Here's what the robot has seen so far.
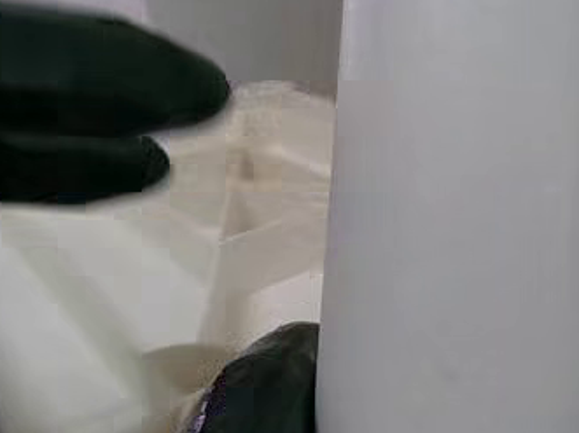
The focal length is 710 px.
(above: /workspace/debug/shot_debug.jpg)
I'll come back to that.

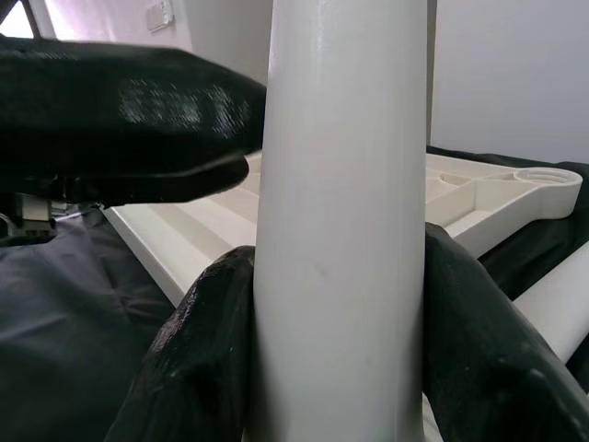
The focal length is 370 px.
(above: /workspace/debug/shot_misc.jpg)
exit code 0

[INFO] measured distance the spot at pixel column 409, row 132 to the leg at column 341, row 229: 2.4cm.
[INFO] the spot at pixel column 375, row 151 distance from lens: 6.9cm.
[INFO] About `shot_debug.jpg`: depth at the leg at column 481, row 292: 6.5cm.
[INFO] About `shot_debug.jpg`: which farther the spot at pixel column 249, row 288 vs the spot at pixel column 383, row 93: The spot at pixel column 249, row 288.
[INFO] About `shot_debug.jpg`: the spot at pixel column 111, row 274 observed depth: 34.8cm.
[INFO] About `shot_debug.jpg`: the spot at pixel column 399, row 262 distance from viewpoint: 6.8cm.
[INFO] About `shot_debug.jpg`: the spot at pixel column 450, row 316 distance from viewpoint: 6.5cm.
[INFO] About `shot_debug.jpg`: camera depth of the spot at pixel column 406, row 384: 6.6cm.
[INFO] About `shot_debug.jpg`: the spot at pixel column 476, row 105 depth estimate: 6.7cm.
